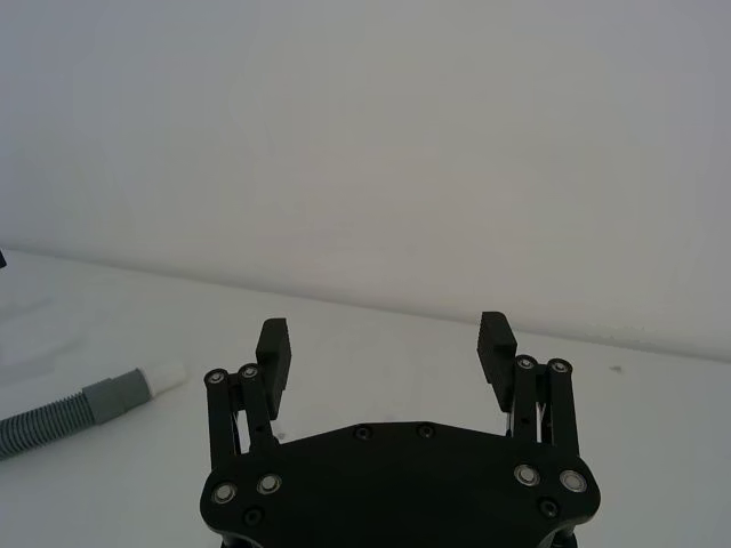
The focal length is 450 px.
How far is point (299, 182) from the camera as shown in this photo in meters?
0.44

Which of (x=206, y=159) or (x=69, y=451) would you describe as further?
(x=206, y=159)

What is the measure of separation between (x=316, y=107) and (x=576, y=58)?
0.21m

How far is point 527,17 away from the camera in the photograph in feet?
1.11

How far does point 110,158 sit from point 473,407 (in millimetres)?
443

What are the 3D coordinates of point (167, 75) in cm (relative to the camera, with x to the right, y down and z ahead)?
(-18.7, -18.5, 41.5)

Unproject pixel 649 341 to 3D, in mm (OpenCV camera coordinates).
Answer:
(281, 68, 444)

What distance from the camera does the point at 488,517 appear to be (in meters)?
0.10

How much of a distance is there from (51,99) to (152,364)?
0.30 m

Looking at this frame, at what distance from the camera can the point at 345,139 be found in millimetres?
406

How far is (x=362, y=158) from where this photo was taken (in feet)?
1.35

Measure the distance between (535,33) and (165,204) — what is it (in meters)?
0.40

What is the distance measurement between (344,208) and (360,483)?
0.35 metres

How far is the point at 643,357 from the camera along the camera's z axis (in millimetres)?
405

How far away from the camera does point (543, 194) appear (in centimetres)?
39.2

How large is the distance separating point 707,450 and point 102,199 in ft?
2.02

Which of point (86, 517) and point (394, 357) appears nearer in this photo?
point (86, 517)

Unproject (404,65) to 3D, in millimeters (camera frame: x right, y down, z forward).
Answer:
(30, -171, 365)

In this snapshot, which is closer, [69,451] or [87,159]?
[69,451]

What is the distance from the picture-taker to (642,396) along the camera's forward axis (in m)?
0.36

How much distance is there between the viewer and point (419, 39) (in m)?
0.36
